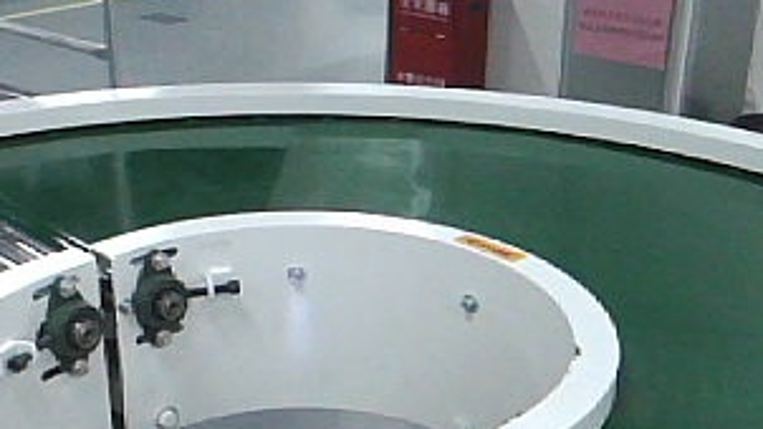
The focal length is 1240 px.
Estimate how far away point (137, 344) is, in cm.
132.6
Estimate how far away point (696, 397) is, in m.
1.08
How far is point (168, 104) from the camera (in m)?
1.79
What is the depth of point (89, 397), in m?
1.30
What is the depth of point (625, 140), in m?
1.70
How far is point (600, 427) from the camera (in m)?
0.99
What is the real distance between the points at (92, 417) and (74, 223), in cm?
27.0
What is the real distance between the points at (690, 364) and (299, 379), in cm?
47.0
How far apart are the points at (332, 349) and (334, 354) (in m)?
0.007
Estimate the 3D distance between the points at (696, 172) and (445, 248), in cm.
51.4
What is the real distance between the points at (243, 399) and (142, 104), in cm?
57.7
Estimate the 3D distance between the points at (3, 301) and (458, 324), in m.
0.47
